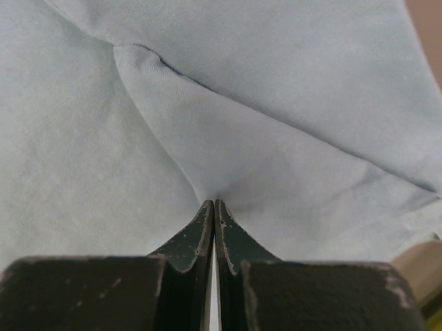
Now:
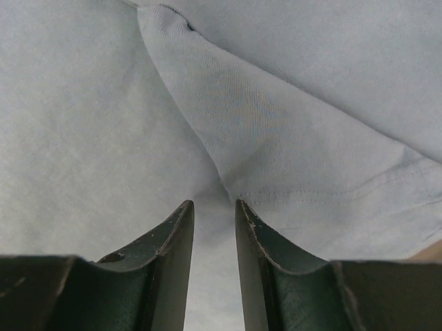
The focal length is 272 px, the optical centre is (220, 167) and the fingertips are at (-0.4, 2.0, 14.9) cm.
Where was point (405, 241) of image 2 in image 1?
[376, 252]
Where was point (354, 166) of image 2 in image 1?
[323, 182]
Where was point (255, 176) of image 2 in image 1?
[228, 195]
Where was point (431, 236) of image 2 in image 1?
[400, 245]
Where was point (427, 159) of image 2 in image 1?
[389, 175]
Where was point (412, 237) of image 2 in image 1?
[382, 247]
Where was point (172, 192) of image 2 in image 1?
[151, 212]
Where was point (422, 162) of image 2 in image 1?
[385, 178]
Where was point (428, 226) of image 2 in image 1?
[396, 236]
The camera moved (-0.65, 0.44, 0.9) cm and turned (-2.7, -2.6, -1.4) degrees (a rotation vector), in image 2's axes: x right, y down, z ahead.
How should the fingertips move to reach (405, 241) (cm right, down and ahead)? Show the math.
In image 1: (376, 252)
Lens distortion: small, but the parallax is too slight for a reliable depth
Depth by eye: about 19.0 cm
Right of the camera: about 13.1 cm
Down from the camera: about 5.3 cm
From the fingertips = (right, down, depth) - fingertips = (13.1, 5.3, 19.0) - (-0.4, 2.0, 14.9) = (13.5, 3.3, 4.1) cm
If I closed now, would that point be between the fingertips? no
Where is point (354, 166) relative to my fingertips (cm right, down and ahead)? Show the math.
In image 1: (323, 182)
Lens distortion: small
Corrected for the turn = (323, 182) rotated by (2.7, 2.6, 1.4) degrees = (337, 172)
Parallax in x = 337 - 354 = -17 px
Pixels from centre = 337 - 220 = 117 px
Depth = (focal length * move right - pixels from centre * move ahead) / parallax = (272 * (-0.65) - 117 * 0.9) / (-17) = (-176.8 - 105.3) / (-17) = -282.1 / (-17) = 16.6 cm
Right of the camera = (x - centre x) * depth / focal length = (354 - 220) * 16.6 / 272 = 8.2 cm
Down from the camera = (y - centre y) * depth / focal length = (166 - 167) * 16.6 / 272 = -0.1 cm
From the fingertips = (right, down, depth) - fingertips = (8.2, -0.1, 16.6) - (-0.4, 2.0, 14.9) = (8.6, -2.1, 1.7) cm
If I closed now, would that point be between the fingertips? no
